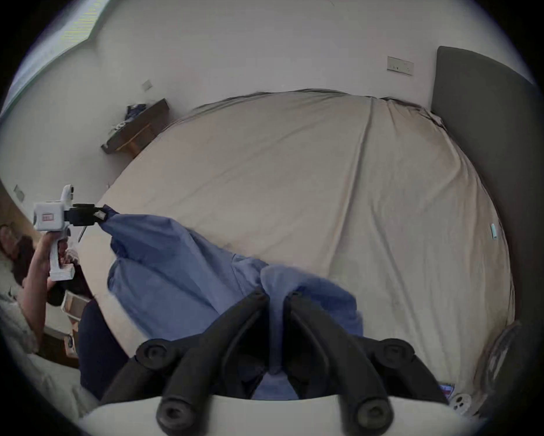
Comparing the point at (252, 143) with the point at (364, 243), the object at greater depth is the point at (252, 143).
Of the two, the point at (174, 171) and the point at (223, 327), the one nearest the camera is the point at (223, 327).
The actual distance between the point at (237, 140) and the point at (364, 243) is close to 0.566 m.
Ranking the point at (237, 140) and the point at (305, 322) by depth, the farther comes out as the point at (237, 140).
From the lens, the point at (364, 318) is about 0.207 m away.
